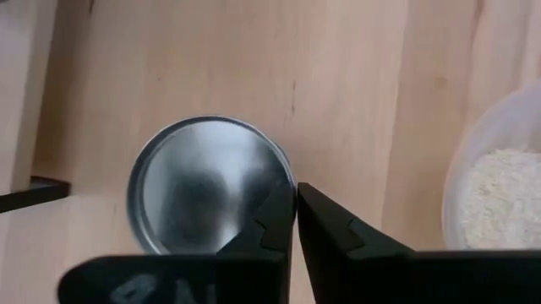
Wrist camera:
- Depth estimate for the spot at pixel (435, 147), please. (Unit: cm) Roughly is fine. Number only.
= 19
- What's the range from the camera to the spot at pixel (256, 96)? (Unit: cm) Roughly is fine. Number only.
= 20
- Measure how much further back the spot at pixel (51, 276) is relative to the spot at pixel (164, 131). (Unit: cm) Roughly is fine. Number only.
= 10
